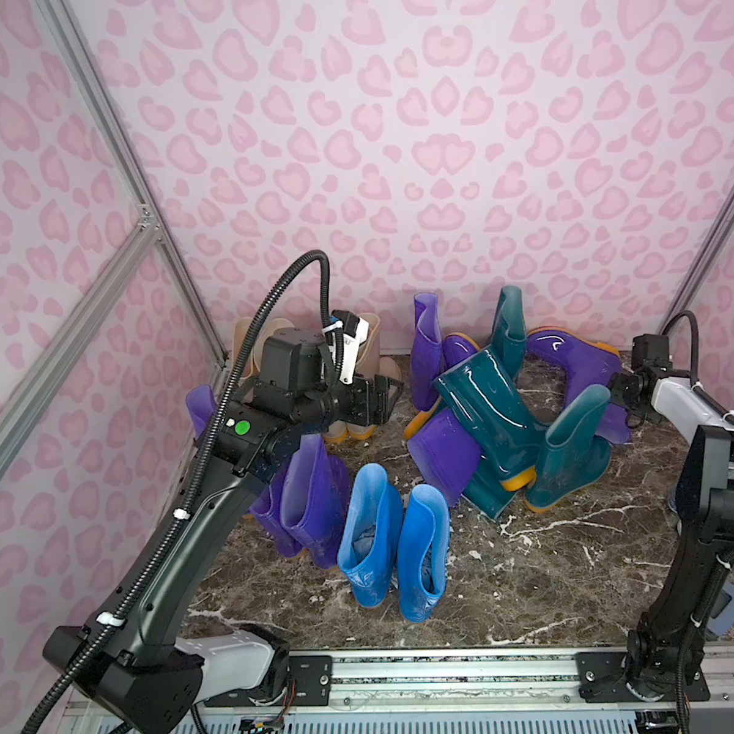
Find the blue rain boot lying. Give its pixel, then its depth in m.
(426, 523), 0.666 m
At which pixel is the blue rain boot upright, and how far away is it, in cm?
(366, 553), 61.6 cm
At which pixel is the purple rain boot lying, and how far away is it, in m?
(432, 355), 0.907 m
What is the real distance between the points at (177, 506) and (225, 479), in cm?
4.9
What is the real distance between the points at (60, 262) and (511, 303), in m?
0.816
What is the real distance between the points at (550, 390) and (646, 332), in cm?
33.4
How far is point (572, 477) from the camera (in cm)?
93.2
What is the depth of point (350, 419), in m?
0.613
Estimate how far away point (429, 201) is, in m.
0.958
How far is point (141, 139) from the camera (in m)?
0.861
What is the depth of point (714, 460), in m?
0.549
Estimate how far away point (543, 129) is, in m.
0.860
